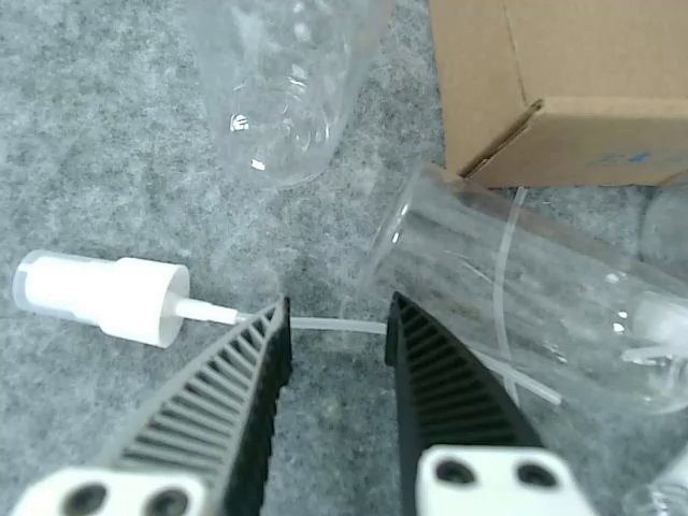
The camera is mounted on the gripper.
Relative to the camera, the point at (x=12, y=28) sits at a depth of 184 millimeters.
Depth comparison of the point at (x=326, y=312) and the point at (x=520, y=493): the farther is the point at (x=326, y=312).
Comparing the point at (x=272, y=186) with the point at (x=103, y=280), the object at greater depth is the point at (x=272, y=186).
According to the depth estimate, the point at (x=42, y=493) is 72 millimeters from the camera.
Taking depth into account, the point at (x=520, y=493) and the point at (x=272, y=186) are 130 millimeters apart.
